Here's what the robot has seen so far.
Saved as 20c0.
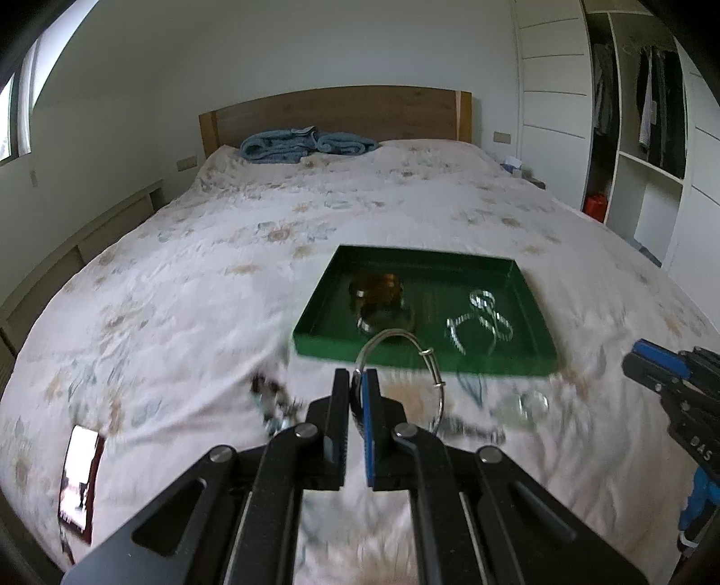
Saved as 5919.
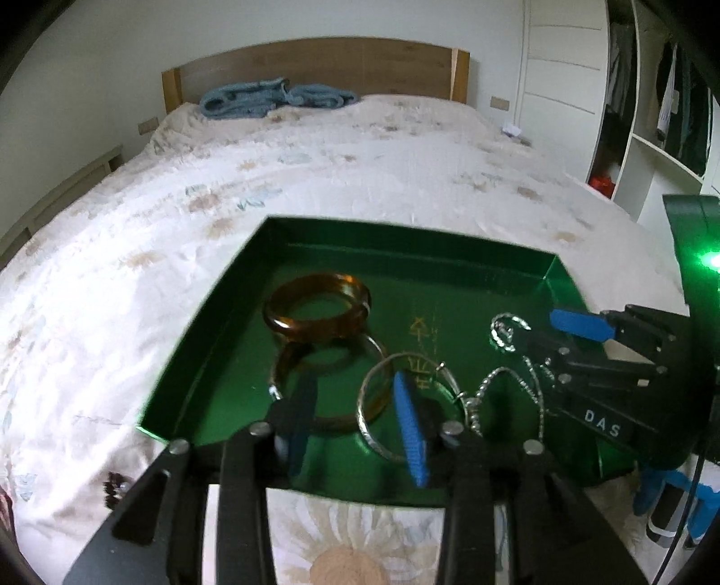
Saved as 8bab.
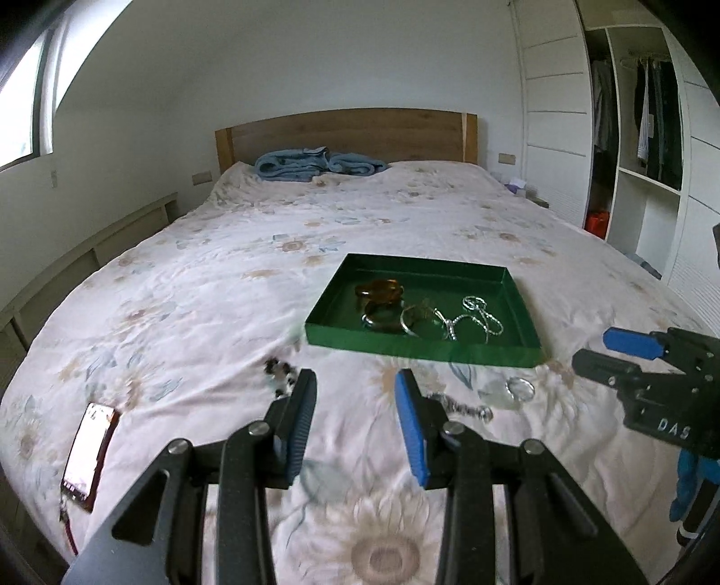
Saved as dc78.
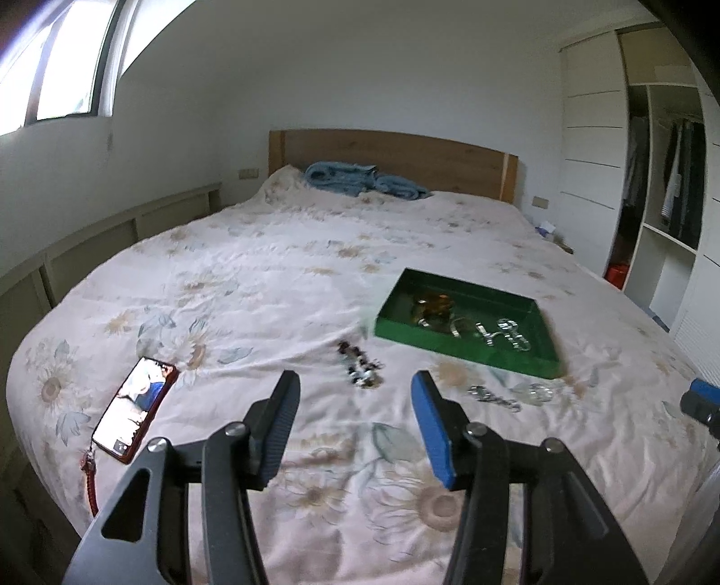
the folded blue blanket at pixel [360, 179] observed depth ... 150.4 cm
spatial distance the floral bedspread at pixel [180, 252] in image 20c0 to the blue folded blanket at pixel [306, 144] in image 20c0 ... 101.1 cm
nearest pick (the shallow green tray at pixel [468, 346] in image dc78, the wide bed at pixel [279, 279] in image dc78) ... the shallow green tray
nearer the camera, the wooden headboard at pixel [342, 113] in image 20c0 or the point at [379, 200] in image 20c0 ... the point at [379, 200] in image 20c0
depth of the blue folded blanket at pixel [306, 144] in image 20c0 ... 127.4 cm
